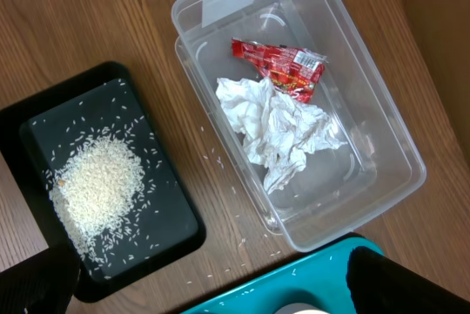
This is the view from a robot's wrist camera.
### fingertips to the black tray near column 173, row 228 under 50cm? Reply YES or NO.
YES

### How far off are the gripper fingertips from the teal tray near column 309, row 282, in cm? Digits only.
38.2

### Vertically, in the tool's frame, how far is it from the tool tip's line to the red shiny snack wrapper, in cm?
1.4 up

### Compute the distance along the gripper's forward axis from the finger tips to the red shiny snack wrapper. Answer in cm. Digits only.
33.2

### Which side would I find the red shiny snack wrapper on relative to my fingers, left or right?
right

